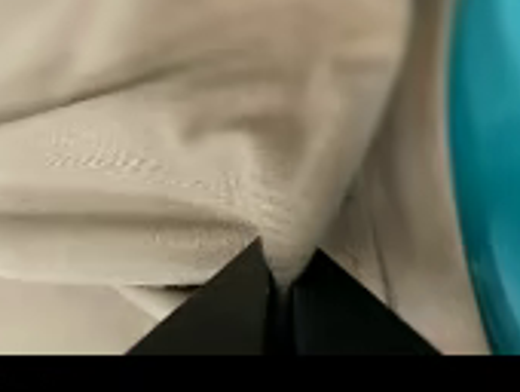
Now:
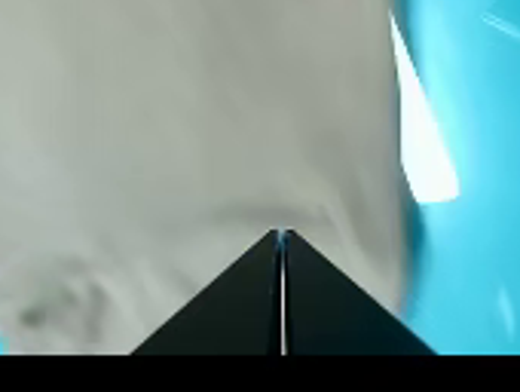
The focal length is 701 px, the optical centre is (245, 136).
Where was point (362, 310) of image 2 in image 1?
on the gripper
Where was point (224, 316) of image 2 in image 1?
on the gripper
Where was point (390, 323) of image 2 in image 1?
on the gripper
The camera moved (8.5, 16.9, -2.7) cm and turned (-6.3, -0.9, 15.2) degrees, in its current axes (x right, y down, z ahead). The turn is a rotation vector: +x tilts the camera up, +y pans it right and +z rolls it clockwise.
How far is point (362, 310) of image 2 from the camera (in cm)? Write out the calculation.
In image 1: it moves with the camera, so can't triangulate
Estimated depth ≈ 14.2 cm
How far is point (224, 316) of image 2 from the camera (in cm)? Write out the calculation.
In image 1: it moves with the camera, so can't triangulate
Estimated depth ≈ 14.0 cm
